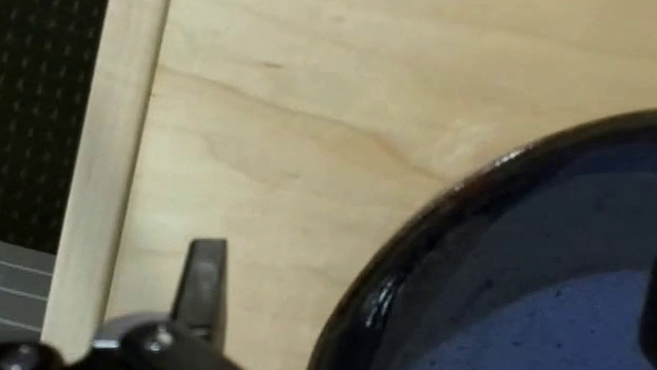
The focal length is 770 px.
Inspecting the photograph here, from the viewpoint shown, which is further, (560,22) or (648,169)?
(560,22)

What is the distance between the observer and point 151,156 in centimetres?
25.0

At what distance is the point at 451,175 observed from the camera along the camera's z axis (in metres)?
0.246

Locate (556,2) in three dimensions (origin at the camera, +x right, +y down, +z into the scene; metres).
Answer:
(0.069, -0.056, 0.239)

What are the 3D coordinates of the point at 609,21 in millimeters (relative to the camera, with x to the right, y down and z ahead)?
(85, -50, 239)

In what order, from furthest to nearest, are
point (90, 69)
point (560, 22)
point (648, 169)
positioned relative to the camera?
1. point (90, 69)
2. point (560, 22)
3. point (648, 169)

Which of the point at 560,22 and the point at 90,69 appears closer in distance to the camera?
the point at 560,22

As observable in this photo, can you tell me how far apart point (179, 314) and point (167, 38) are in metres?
0.142

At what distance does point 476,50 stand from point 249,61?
71 millimetres

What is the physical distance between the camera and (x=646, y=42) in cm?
23.9

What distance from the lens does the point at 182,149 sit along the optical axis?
0.819 feet

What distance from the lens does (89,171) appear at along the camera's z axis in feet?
0.828

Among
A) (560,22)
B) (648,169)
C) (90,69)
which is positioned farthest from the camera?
(90,69)

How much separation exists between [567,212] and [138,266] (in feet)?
0.445

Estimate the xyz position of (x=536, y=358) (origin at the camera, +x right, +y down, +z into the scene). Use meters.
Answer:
(0.062, 0.052, 0.233)

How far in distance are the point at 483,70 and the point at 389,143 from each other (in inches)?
1.46

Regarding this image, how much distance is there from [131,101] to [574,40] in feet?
0.462

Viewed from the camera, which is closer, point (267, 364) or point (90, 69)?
point (267, 364)

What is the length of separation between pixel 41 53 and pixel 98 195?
2.555 ft

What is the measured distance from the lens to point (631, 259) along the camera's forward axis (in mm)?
228

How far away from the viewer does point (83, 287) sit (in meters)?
0.255

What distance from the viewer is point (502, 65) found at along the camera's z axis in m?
0.243

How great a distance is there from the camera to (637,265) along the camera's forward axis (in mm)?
228
